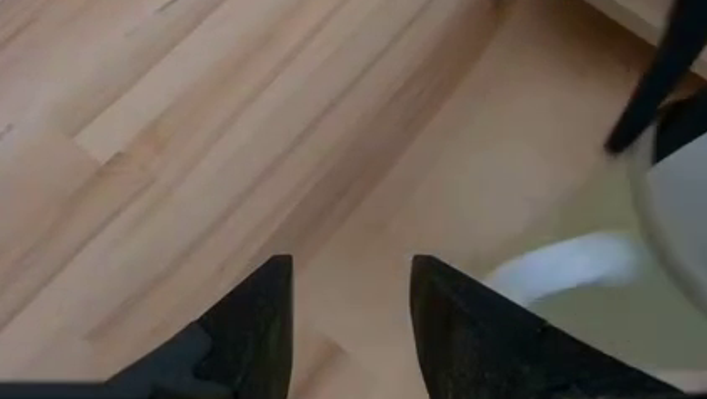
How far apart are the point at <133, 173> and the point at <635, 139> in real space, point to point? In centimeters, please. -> ~23.1cm
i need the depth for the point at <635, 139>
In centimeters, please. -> ~19.6cm
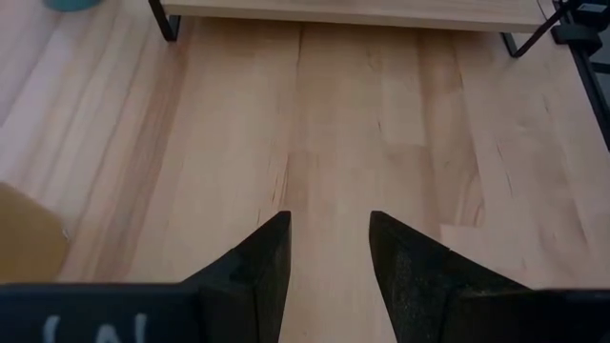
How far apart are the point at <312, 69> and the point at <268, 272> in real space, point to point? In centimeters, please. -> ~29.8cm
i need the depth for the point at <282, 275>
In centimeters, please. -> ~8.5cm
